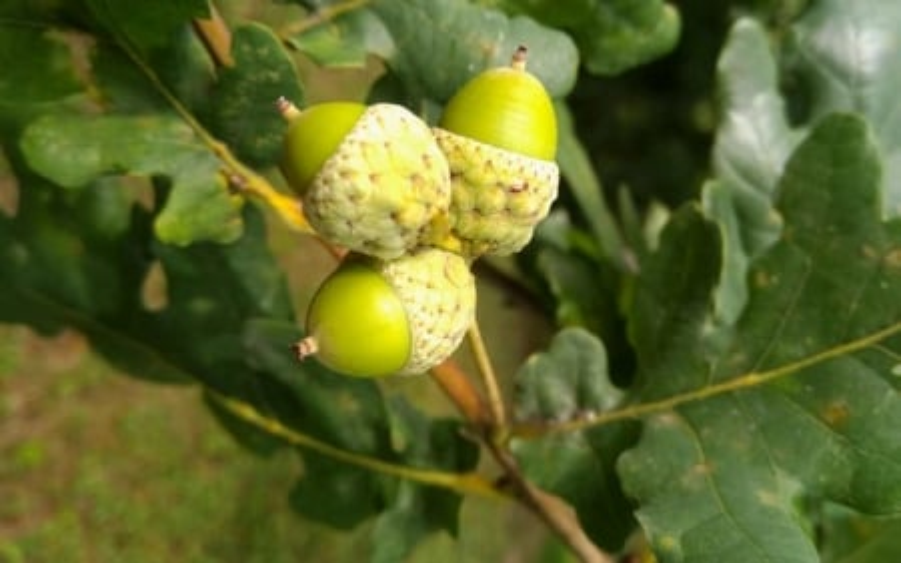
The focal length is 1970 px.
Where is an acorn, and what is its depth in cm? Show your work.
Position in the image: (497, 161)
Endpoints: (485, 253), (521, 47)
Apparent size = √((521 − 485)² + (253 − 47)²) = 209 px
True size ≈ 2.3 cm
Depth = focal length × true size / apparent size = 1970 × 2.3 / 209 = 21.7 cm
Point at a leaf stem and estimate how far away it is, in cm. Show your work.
Position in the image: (355, 457)
Endpoints: (207, 393), (507, 497)
Apparent size = √((507 − 207)² + (497 − 393)²) = 318 px
True size ≈ 4.8 cm
Depth = focal length × true size / apparent size = 1970 × 4.8 / 318 = 29.7 cm
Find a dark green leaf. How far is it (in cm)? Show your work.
Position in the image: (747, 161)
Endpoints: (731, 321), (755, 25)
Apparent size = √((755 − 731)² + (321 − 25)²) = 297 px
True size ≈ 4.4 cm
Depth = focal length × true size / apparent size = 1970 × 4.4 / 297 = 29.2 cm
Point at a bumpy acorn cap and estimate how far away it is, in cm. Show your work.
Position in the image: (379, 185)
Endpoints: (341, 245), (421, 121)
Apparent size = √((421 − 341)² + (245 − 121)²) = 148 px
True size ≈ 1.6 cm
Depth = focal length × true size / apparent size = 1970 × 1.6 / 148 = 21.3 cm
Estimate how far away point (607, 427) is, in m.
0.276
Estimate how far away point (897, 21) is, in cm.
29.9
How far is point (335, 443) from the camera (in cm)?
30.1
